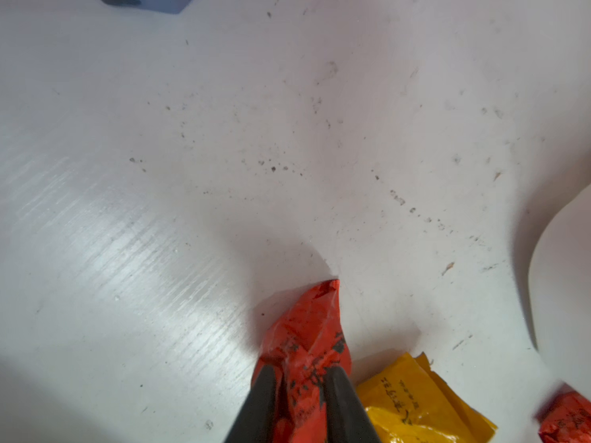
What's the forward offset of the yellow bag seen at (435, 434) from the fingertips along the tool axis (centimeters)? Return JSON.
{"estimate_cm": 1.1}
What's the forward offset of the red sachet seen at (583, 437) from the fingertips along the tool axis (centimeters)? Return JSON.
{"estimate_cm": 5.3}
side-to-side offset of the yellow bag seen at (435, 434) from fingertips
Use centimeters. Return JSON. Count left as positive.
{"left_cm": -6.5}
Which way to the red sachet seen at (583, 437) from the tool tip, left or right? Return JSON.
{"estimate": "right"}
